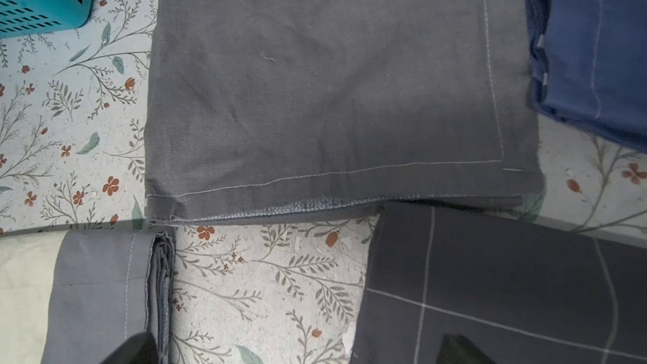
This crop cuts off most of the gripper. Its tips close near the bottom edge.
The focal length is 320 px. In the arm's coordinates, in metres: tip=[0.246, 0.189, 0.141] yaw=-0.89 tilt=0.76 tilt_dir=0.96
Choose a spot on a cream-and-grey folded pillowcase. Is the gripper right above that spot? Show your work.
Cream-and-grey folded pillowcase: pixel (8, 334)
Going straight down, the gripper lands at: (353, 303)
Gap right in the picture ≈ -0.280 m
Gap up in the picture ≈ -0.032 m
Picture right, in the arm's axes = (cos(yaw), sin(yaw)) = (cos(-0.89), sin(-0.89)) = (0.629, -0.777)
Picture up, in the arm's axes = (-sin(yaw), cos(yaw)) = (0.777, 0.629)
Move = gap right · picture right + gap up · picture up = -0.280 · (0.629, -0.777) + (-0.032) · (0.777, 0.629) = (-0.201, 0.197) m
Target = tip + move = (0.246, 0.189) + (-0.201, 0.197) = (0.045, 0.386) m
Distance to move = √((-0.201)² + 0.197²) = 0.281 m
Lined up (within 0.02 m)? 0.281 ≥ 0.02, so no
